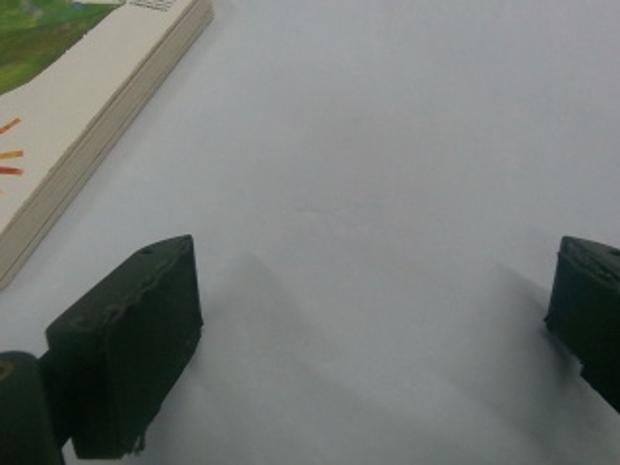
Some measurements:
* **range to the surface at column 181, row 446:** 0.09 meters
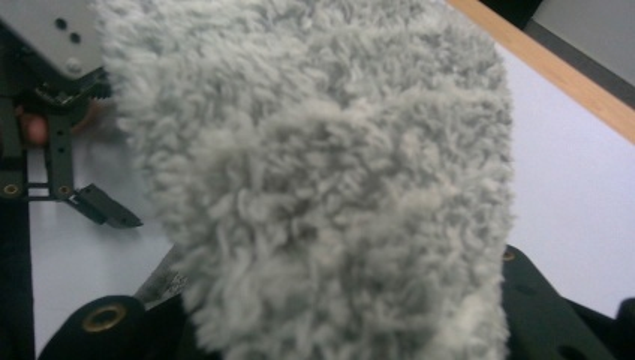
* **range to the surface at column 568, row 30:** 1.46 meters
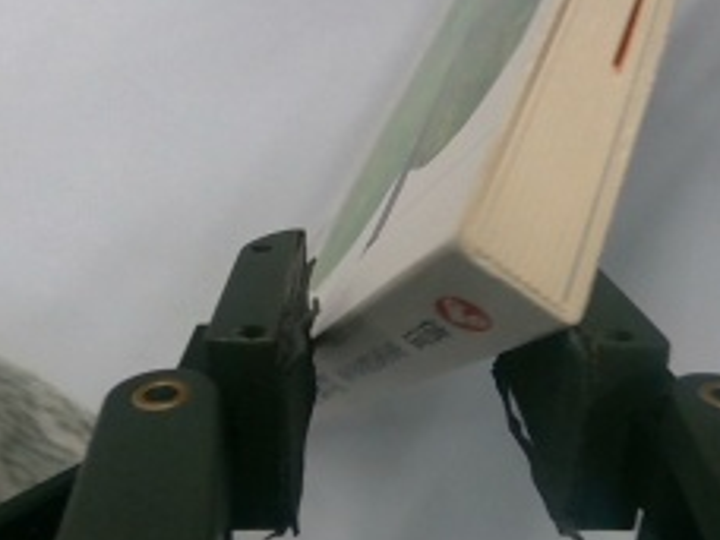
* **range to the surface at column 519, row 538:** 0.17 meters
